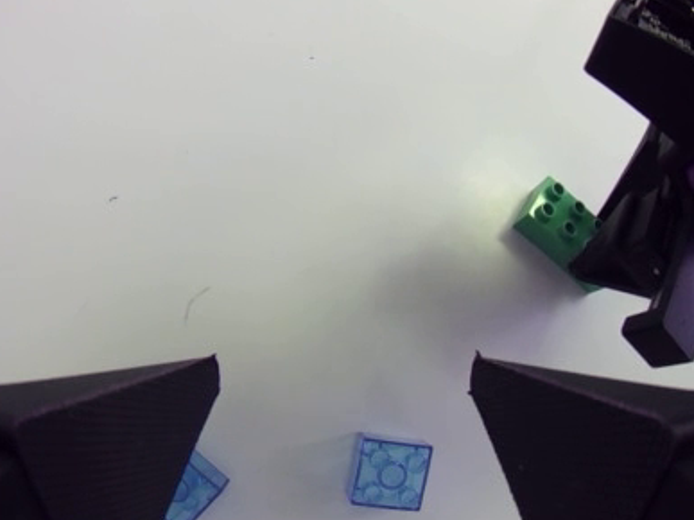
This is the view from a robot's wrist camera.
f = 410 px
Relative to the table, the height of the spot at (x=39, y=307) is 0.000 m.
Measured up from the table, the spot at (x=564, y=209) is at 0.019 m.
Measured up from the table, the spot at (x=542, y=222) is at 0.018 m.
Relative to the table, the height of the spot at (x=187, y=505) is 0.022 m.
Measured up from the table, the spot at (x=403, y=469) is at 0.019 m.
